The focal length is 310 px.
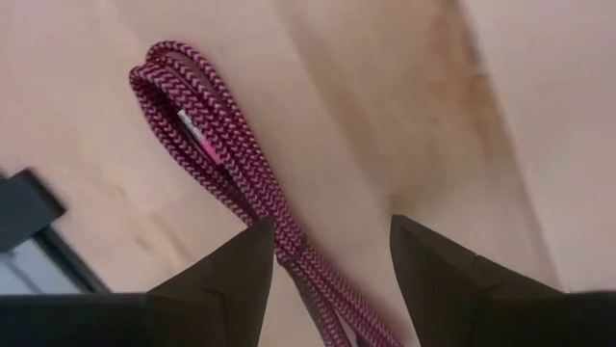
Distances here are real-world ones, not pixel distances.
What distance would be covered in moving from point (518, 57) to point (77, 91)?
0.465 feet

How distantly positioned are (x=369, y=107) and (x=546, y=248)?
0.076m

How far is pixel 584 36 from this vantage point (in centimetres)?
7.8

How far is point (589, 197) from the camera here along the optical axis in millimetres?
94

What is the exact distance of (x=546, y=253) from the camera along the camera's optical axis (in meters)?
0.104

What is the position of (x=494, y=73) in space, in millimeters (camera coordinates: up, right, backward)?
(28, 51, -85)

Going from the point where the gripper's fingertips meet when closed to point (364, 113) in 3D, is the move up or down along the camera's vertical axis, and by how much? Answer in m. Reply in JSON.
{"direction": "up", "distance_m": 0.038}

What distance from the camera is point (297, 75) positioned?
9.5 cm

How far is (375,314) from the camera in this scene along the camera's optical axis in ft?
0.418

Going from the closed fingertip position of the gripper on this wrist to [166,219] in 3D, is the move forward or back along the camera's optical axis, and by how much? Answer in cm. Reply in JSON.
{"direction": "forward", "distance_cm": 2.0}

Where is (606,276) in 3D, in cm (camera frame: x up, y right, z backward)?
(-3.3, 10.0, -10.3)

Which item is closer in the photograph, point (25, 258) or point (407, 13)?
point (407, 13)

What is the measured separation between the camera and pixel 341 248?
0.390 ft

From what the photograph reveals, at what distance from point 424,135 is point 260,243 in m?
0.059

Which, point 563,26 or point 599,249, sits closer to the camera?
point 563,26

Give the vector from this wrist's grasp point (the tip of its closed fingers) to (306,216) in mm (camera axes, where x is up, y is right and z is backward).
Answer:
(4, -10, -7)

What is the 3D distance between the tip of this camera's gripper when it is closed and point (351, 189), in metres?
0.015

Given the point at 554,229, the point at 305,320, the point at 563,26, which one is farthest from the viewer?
the point at 305,320

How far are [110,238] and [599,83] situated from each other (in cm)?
18.3

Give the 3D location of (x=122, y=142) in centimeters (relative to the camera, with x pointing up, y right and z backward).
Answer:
(1.3, -6.9, -11.7)

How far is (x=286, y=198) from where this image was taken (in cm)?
11.4

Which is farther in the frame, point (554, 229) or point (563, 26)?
point (554, 229)

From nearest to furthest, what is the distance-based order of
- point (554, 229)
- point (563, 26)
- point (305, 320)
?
point (563, 26) < point (554, 229) < point (305, 320)

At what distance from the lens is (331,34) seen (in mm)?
89

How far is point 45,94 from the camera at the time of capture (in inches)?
4.51

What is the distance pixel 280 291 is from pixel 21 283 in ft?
0.463
